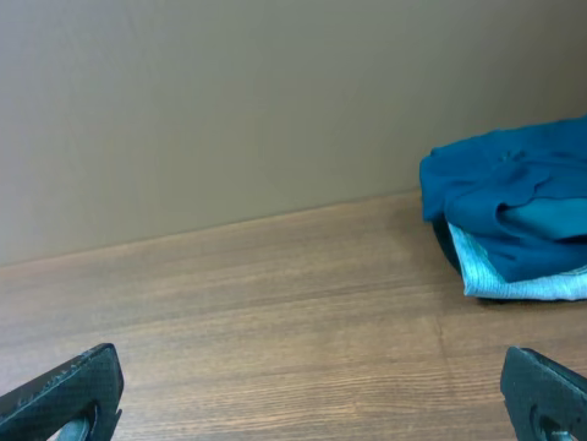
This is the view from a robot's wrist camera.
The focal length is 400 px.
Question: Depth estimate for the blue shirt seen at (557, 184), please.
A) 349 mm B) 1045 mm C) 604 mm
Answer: A

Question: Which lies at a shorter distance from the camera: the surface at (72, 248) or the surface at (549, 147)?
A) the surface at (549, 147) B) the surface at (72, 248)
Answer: A

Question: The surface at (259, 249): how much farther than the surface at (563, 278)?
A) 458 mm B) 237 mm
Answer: B

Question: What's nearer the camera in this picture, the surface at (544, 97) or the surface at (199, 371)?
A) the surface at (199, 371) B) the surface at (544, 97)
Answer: A

